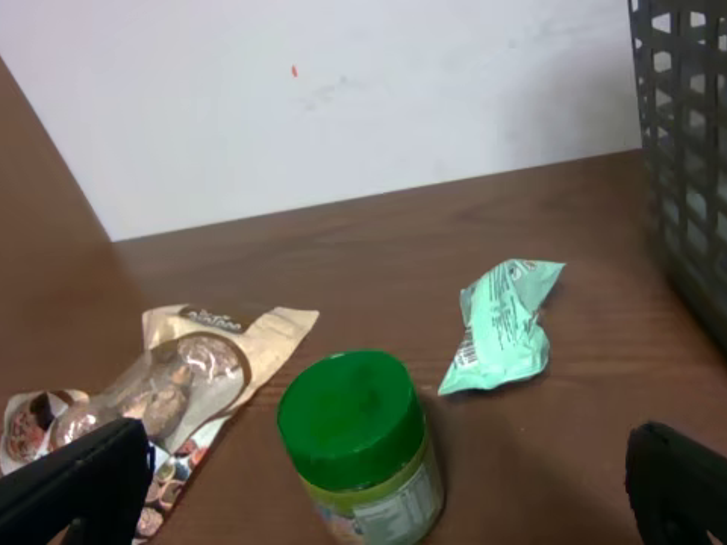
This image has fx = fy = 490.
If the mint packet at 502,350 and the green-lidded jar were accidentally swapped, on which side of the green-lidded jar would the mint packet at 502,350 then be, left or right? Answer: left
Pushing the mint packet at 502,350 in a straight line until it touches the green-lidded jar: which way does the mint packet at 502,350 travel in the camera's view, right or left? Answer: left
